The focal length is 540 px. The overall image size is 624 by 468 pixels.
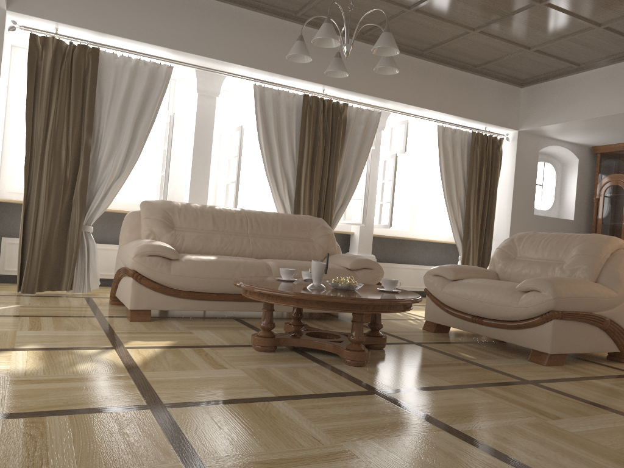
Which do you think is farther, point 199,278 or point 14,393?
point 199,278

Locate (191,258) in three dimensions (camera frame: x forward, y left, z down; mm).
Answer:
(3953, 885, 181)

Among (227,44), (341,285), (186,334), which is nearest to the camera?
(341,285)

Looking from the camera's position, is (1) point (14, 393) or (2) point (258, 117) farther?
(2) point (258, 117)

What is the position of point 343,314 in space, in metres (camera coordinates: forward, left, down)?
(5.01, -0.29, 0.75)

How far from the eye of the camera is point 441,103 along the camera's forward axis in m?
6.42

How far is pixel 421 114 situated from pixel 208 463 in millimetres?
5706

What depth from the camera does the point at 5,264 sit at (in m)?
5.09

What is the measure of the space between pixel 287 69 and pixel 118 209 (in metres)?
2.22

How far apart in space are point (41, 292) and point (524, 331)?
397 centimetres

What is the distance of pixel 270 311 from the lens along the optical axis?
3167 mm

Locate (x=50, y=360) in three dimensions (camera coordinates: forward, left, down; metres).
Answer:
(2.55, 1.24, 0.60)

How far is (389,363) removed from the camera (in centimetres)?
312

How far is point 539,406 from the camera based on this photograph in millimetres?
2481

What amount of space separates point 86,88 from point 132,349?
2861 millimetres

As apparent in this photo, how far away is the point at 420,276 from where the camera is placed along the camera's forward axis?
7.35 m

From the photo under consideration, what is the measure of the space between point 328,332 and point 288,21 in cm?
344

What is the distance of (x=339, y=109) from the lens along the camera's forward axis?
590 centimetres

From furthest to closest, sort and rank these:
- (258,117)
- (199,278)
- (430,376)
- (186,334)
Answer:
1. (258,117)
2. (199,278)
3. (186,334)
4. (430,376)

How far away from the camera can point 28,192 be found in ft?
15.1

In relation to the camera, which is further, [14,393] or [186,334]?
[186,334]

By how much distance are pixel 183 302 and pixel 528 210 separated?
5.04 metres

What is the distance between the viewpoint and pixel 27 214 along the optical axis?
4611mm
